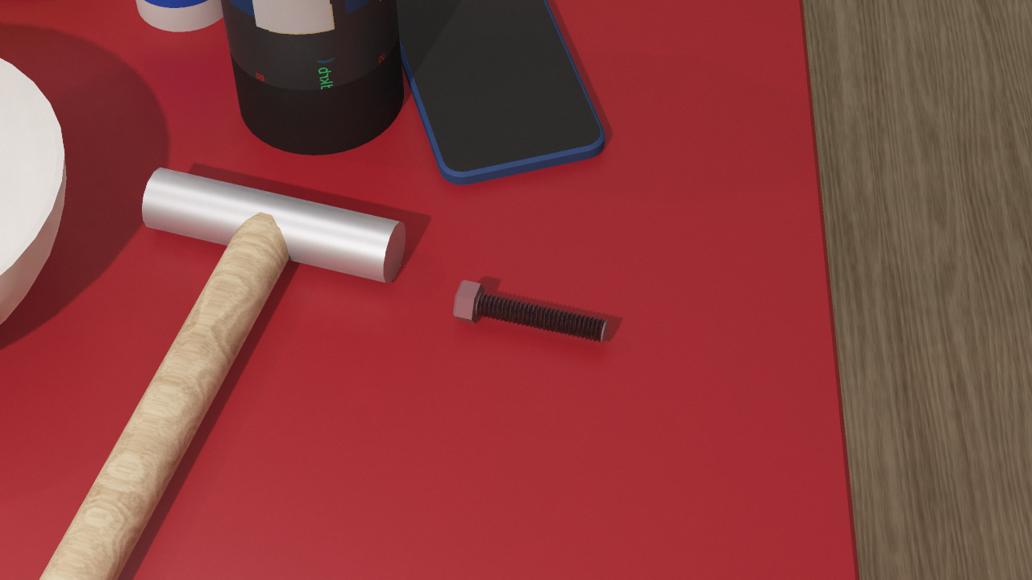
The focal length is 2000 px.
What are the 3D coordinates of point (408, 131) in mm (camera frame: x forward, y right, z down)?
(907, -49, -72)

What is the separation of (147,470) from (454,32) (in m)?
0.284

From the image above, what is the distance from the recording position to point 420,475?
0.781 meters

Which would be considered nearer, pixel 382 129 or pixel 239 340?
pixel 239 340

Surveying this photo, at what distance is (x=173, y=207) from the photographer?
849 millimetres

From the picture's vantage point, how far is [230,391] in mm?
811

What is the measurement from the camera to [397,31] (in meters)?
0.888

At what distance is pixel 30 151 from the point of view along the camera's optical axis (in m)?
0.849

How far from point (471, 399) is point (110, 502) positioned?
150mm

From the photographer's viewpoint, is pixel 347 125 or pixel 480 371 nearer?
pixel 480 371

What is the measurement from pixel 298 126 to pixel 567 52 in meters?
0.132

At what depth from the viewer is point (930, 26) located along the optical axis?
232.7cm

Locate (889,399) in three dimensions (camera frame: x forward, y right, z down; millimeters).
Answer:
(1969, 367, 108)

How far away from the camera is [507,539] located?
761 mm

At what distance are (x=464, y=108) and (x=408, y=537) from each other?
22.7 centimetres

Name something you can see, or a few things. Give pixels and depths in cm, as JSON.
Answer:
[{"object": "bolt", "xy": [524, 313], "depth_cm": 82.1}]

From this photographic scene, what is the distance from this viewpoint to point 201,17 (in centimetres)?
95.2

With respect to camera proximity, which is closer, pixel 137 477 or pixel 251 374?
pixel 137 477
